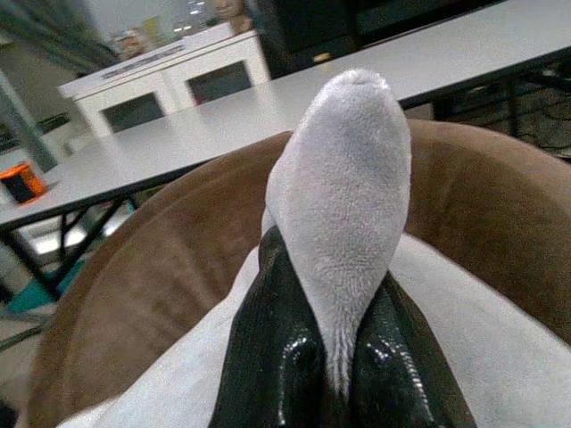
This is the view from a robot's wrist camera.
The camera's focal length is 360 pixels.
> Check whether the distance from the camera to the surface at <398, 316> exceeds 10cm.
No.
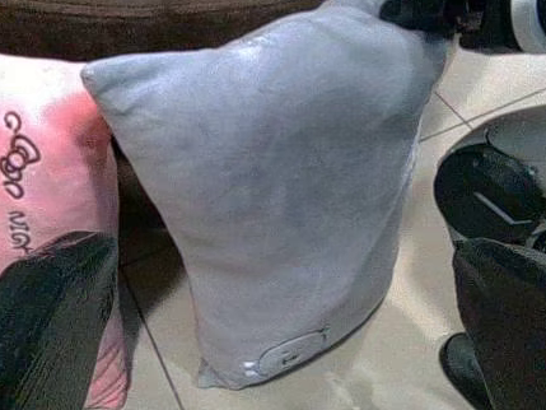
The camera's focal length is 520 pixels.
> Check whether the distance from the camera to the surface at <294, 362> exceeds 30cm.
Yes.
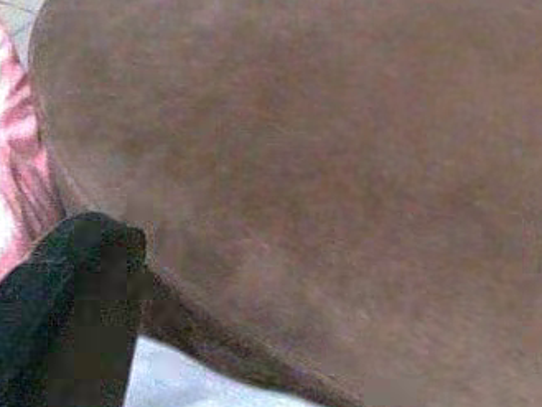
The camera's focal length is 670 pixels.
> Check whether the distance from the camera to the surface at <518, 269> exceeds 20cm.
Yes.
